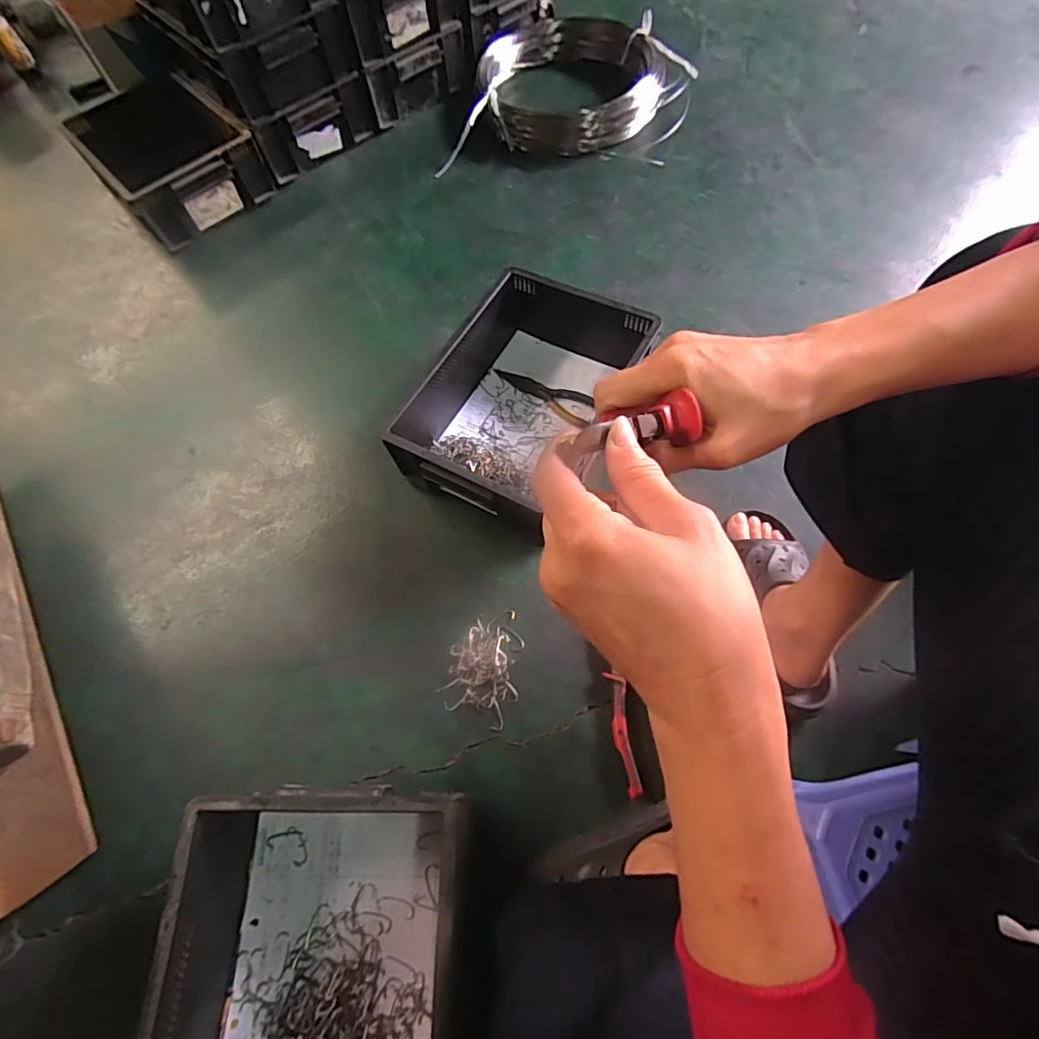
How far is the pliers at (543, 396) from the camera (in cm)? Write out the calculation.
Opposite edges: (494, 369), (591, 408)
Actual span across the line of sight ~ 15.7 cm
Span in the image = sqrt((591 - 494)**2 + (408 - 369)**2) = 105 px
Focal length ~ 530 px
Distance = focal length * actual span / span in the image = 530 * 15.7 / 105 = 79.2 cm
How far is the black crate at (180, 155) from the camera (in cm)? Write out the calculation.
Opposite edges: (131, 87), (213, 228)
Actual span across the line of sight ~ 31.7 cm
Span in the image = sqrt((213 - 131)**2 + (228 - 87)**2) = 163 px
Distance = focal length * actual span / span in the image = 530 * 31.7 / 163 = 103.1 cm
